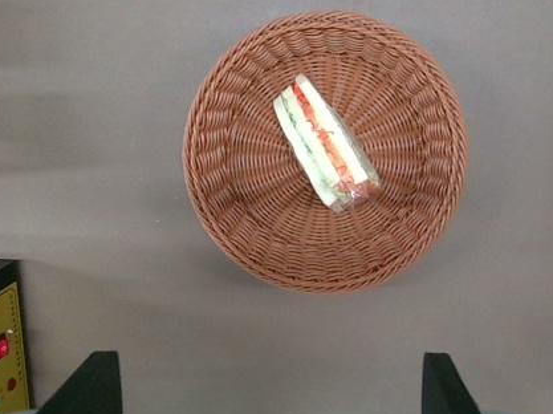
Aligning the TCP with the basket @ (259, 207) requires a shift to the left.
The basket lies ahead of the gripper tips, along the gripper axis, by 423 mm.
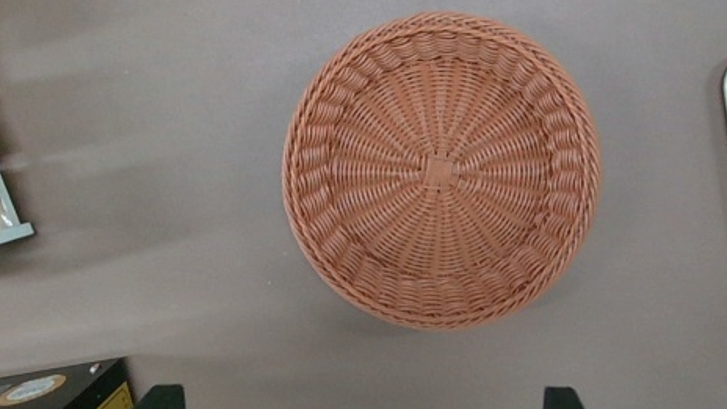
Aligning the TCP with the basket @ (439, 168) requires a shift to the right.
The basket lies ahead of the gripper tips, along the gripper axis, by 444 mm.
